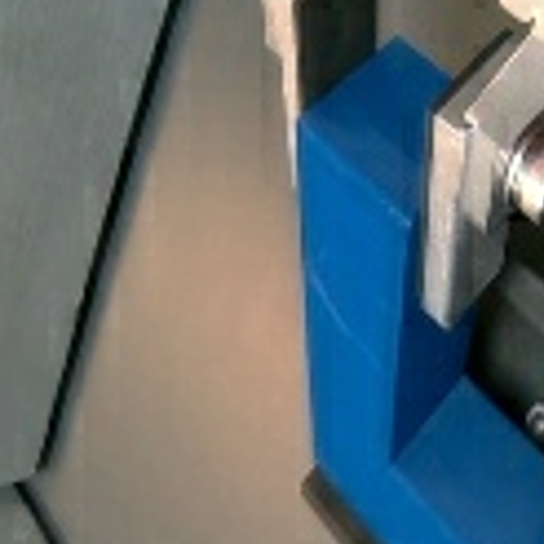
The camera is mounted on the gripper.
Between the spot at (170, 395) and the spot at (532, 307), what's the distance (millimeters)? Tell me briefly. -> The distance is about 187 mm.
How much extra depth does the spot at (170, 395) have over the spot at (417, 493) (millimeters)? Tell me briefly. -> I'd say 143 mm.
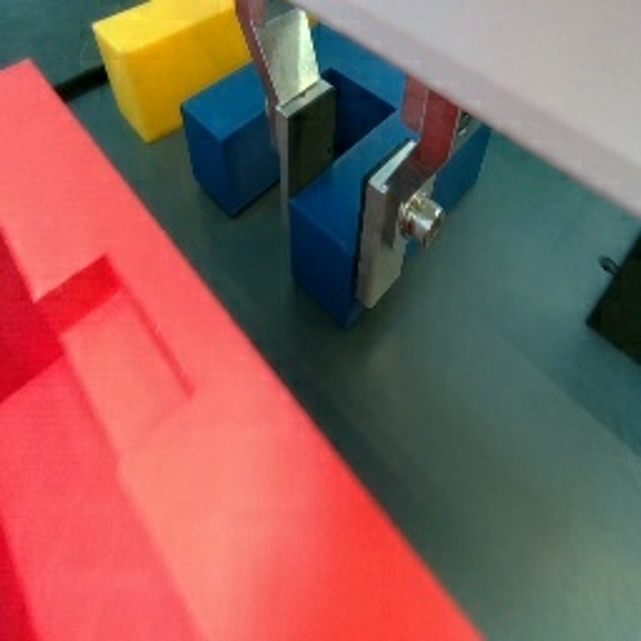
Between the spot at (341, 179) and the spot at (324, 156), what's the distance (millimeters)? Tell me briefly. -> The distance is about 11 mm.
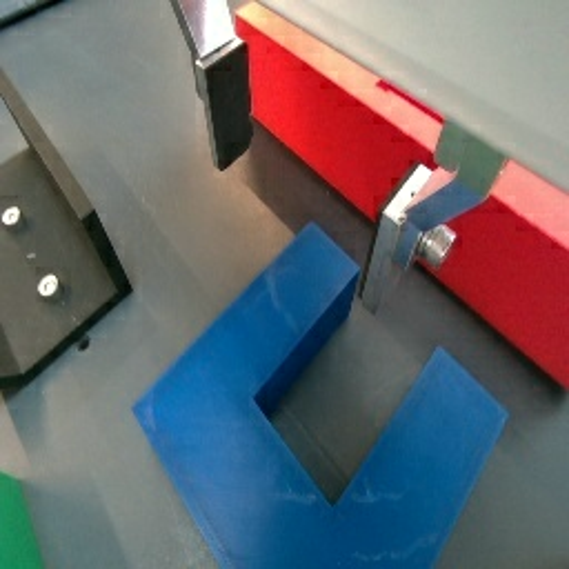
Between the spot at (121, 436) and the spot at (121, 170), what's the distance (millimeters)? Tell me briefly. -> The distance is about 135 mm.
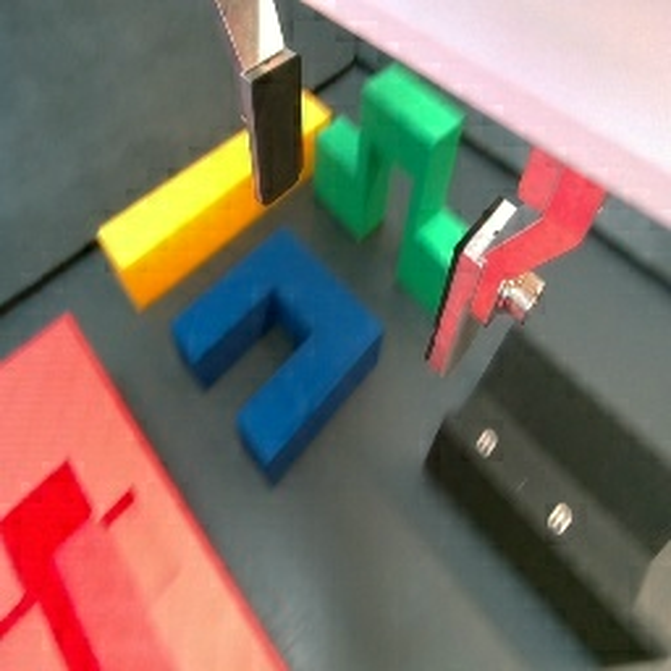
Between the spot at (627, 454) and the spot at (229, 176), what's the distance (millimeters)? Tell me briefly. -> The distance is about 300 mm.
